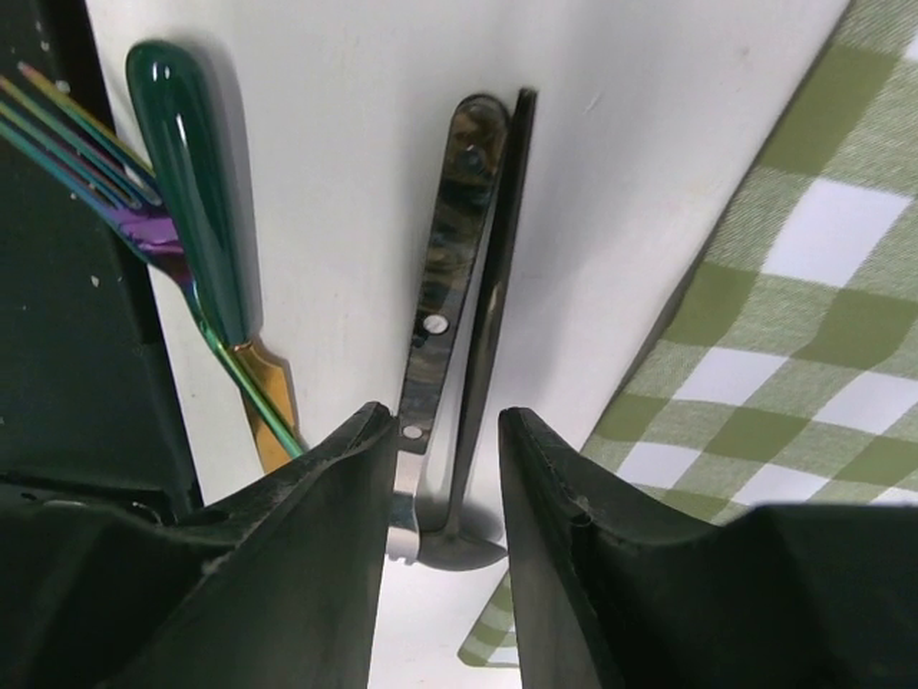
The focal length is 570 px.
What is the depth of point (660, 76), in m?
0.110
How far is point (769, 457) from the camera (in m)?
0.191
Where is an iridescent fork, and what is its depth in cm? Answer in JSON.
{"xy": [83, 157], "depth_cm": 12.4}
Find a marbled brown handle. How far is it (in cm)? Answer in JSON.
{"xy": [476, 139], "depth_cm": 11.7}
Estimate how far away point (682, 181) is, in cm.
12.5
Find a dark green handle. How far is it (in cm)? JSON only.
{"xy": [167, 82], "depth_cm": 10.7}
